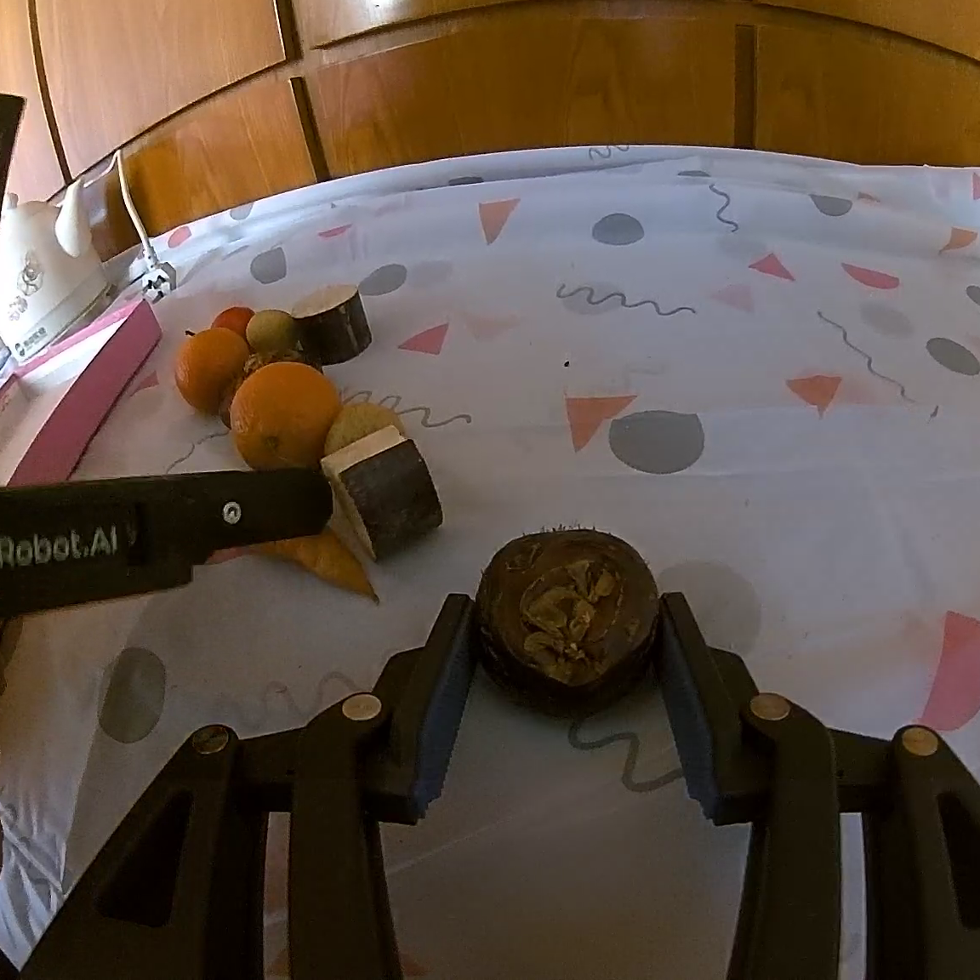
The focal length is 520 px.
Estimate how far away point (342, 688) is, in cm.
11.3
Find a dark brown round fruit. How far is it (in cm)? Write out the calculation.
Location: (564, 601)
Edge pixels: (477, 623), (657, 623)
Apparent size = 657 - 477 = 180 px
Actual size ≈ 3.7 cm
Distance = focal length * actual size / apparent size = 520 * 3.7 / 180 = 10.7 cm
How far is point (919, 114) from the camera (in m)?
0.314
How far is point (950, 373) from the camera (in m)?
0.182
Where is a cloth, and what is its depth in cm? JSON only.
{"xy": [847, 398], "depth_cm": 17.5}
